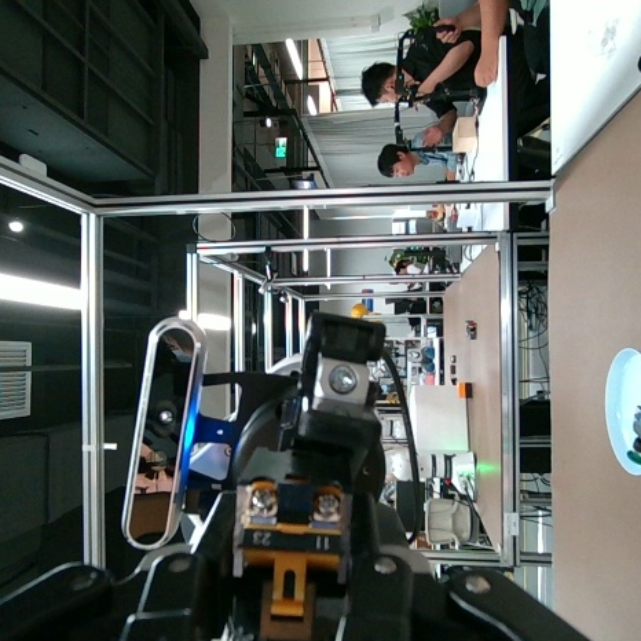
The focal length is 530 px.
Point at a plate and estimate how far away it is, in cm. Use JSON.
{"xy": [637, 388], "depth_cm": 76.6}
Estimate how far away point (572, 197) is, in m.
1.096
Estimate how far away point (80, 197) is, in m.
1.337
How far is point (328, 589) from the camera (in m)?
0.128
